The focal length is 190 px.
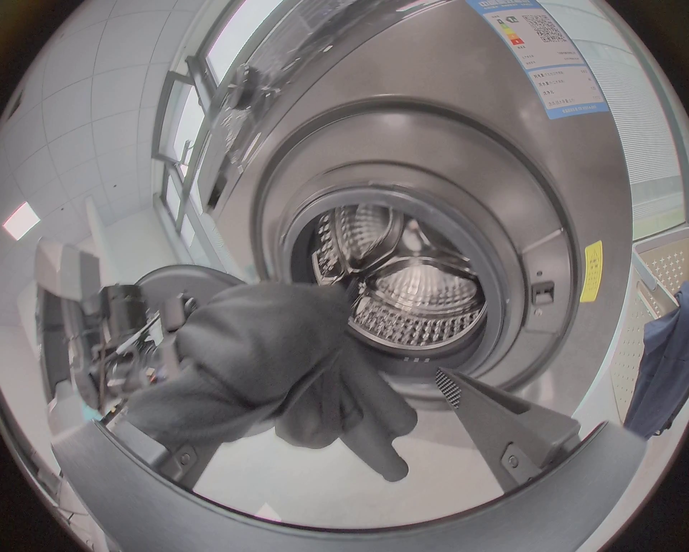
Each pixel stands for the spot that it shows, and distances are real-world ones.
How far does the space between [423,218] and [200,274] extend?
357 mm

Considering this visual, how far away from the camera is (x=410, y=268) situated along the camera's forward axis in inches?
19.89

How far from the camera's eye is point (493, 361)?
0.17 m

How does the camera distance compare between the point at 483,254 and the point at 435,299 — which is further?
the point at 435,299

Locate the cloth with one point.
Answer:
[258, 359]

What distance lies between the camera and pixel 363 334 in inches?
15.25

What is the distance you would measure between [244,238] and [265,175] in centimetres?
13.8

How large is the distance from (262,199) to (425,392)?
394mm

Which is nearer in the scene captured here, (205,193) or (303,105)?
(303,105)

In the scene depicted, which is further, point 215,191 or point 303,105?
point 215,191

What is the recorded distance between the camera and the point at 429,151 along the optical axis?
119 mm

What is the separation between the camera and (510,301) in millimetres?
137

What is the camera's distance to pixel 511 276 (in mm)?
129

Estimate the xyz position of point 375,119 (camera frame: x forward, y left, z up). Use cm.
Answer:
(12.2, -2.4, 12.5)

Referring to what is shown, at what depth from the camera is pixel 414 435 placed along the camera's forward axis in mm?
379

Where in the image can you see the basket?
(667,265)

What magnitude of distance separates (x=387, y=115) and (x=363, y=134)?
2.7cm

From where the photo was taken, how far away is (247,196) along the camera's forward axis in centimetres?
24.3

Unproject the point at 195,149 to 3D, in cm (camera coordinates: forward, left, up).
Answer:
(138.5, 157.2, 131.9)
